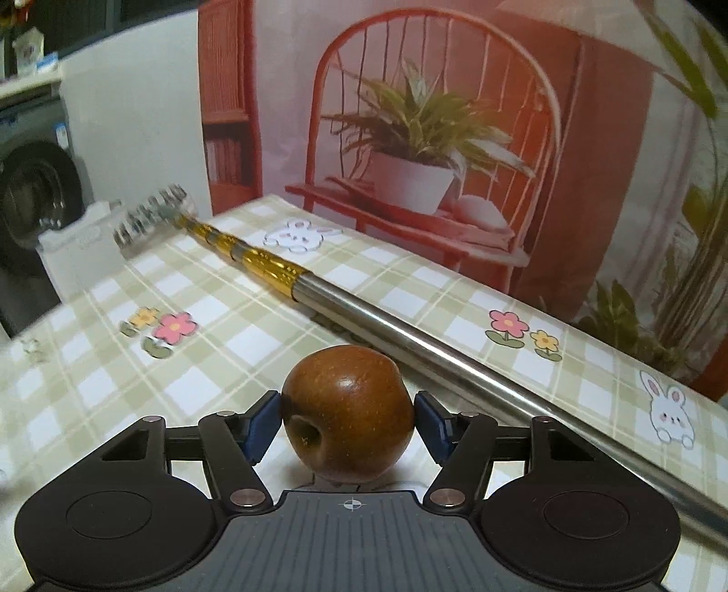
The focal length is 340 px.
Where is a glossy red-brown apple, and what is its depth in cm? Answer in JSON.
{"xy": [347, 410], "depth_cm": 11.6}
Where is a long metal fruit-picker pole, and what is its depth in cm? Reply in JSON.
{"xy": [501, 397], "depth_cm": 23.6}
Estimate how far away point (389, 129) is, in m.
0.543
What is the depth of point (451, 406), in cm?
26.1
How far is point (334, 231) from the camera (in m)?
0.484
